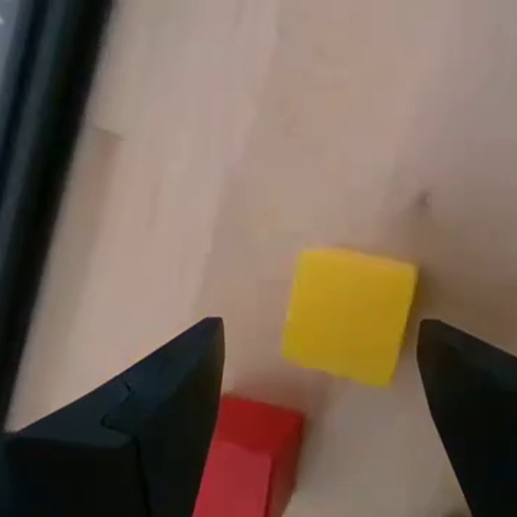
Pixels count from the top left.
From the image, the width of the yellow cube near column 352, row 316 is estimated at 1.1 in.
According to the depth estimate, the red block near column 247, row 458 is 4.9 in from the camera.
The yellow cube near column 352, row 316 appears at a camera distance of 4.4 in.
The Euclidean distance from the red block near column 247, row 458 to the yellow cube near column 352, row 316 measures 2.0 in.
